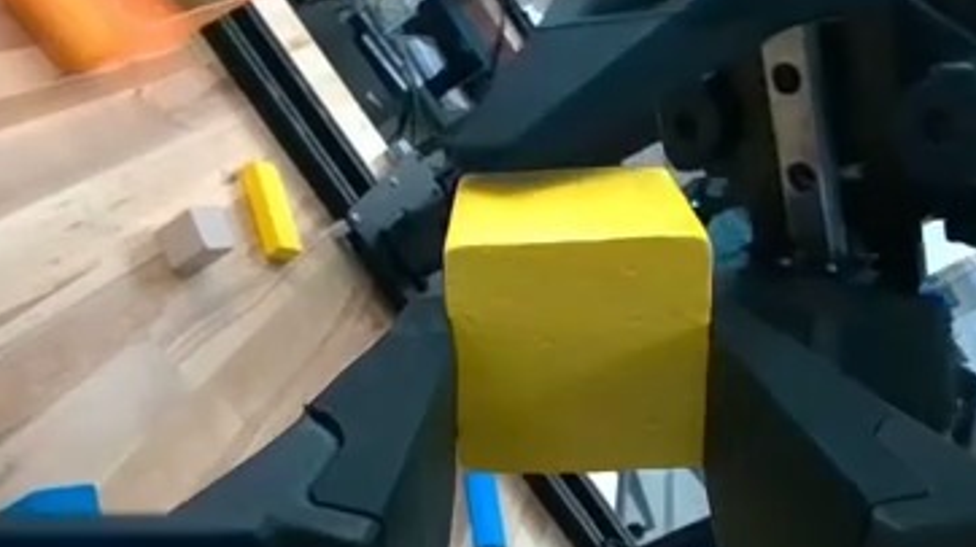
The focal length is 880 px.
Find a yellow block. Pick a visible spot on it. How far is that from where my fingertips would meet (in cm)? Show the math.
Where the fingertips would meet: pixel (577, 349), depth ≈ 11.0 cm
Yellow block: pixel (575, 322), depth ≈ 9.7 cm
Ahead = object depth − fingertip depth = 9.7 − 11.0 = -1.3 cm
Right of the fingertips ≈ -0.1 cm
Down from the fingertips ≈ -0.5 cm
Straight-line distance = √(ahead² + right² + down²) = √((-1.3)² + (-0.1)² + (-0.5)²) = 1.4 cm
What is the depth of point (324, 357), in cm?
61.6
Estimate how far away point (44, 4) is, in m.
0.52
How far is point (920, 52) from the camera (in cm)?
16.3
